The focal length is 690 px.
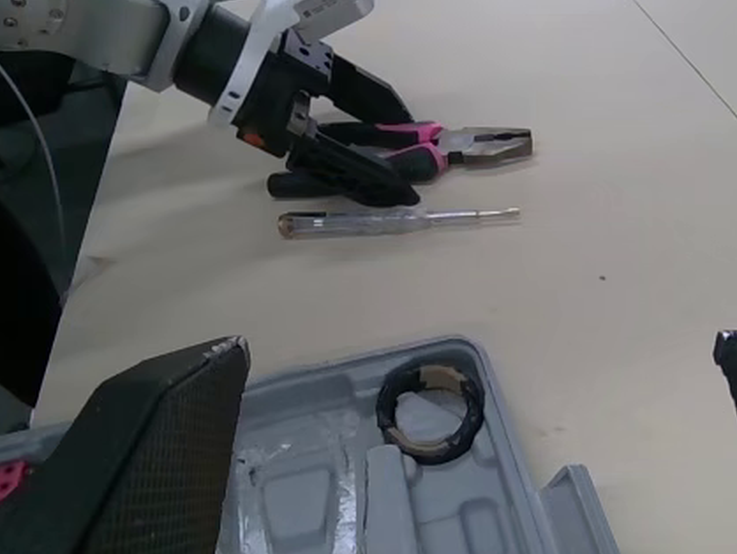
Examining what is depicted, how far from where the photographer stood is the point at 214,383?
90 mm

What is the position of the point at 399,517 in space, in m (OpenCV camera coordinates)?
(0.012, 0.091, 0.261)

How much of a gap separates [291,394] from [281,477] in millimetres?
39

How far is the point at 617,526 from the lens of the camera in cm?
25.5

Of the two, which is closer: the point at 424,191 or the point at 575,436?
the point at 575,436

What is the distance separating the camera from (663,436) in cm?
27.8

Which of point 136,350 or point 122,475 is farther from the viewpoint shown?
point 136,350

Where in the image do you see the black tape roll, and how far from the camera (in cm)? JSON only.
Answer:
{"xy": [431, 411], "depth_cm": 29.5}

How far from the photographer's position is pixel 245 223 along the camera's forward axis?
0.424 m

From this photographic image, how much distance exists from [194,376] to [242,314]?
289mm

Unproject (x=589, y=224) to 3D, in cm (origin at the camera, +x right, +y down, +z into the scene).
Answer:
(12.2, -2.9, 37.6)

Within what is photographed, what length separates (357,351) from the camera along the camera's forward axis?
339 mm

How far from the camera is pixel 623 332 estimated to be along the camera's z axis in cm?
32.0

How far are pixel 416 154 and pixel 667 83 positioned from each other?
0.624 feet

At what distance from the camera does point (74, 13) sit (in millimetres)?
347

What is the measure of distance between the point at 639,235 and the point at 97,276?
30.7 centimetres

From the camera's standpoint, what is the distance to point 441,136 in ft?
1.420

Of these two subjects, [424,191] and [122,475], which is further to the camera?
[424,191]
